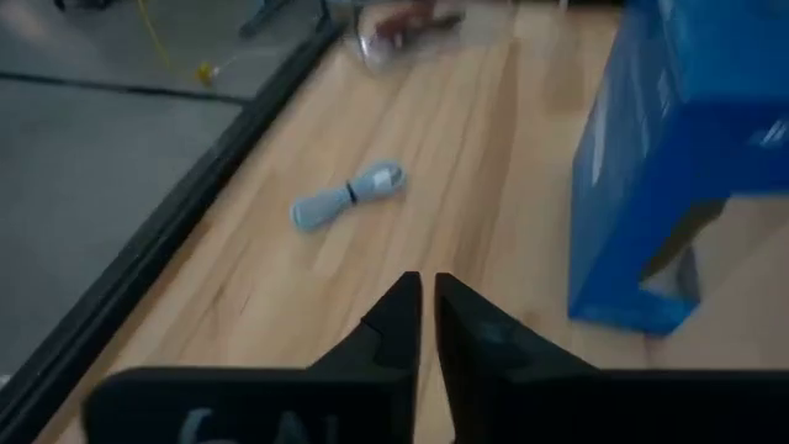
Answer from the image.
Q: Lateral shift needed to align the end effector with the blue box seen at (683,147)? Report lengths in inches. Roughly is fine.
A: Right by 4 inches
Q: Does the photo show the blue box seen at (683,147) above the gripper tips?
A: Yes
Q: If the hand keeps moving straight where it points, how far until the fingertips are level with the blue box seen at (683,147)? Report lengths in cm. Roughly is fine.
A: 6 centimeters
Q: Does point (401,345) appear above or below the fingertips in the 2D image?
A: Below
